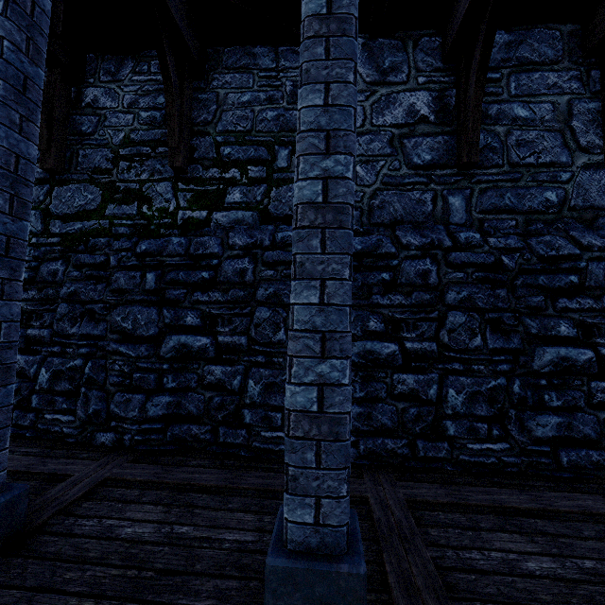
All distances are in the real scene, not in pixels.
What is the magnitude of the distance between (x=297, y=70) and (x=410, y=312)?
4.05m

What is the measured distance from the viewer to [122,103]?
484cm

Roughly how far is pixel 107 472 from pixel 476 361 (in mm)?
4302

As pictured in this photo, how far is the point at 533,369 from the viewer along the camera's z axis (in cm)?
354

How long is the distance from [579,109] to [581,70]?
56 cm

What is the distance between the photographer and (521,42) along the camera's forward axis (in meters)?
4.29

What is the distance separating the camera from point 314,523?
5.50ft

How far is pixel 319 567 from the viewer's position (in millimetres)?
1598

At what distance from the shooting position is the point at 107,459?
11.4 feet

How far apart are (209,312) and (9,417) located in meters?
2.16

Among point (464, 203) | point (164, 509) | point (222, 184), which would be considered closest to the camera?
point (164, 509)

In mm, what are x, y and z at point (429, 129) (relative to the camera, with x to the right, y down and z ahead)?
(1806, -2451, 4297)

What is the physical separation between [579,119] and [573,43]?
3.64 ft

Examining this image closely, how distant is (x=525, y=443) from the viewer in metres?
3.44

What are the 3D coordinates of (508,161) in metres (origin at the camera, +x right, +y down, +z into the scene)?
(2.84, -1.95, 4.18)

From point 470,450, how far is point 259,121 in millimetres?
5273

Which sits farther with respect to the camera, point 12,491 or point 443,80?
point 443,80

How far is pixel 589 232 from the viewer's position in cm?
391

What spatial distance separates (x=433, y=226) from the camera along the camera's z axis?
13.6 ft

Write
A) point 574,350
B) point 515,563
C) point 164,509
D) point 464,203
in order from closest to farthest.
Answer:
point 515,563, point 164,509, point 574,350, point 464,203

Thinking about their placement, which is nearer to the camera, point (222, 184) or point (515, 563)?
point (515, 563)

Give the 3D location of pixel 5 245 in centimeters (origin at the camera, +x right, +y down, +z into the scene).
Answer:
(-212, -41, 216)

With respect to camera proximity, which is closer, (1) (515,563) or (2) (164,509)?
(1) (515,563)
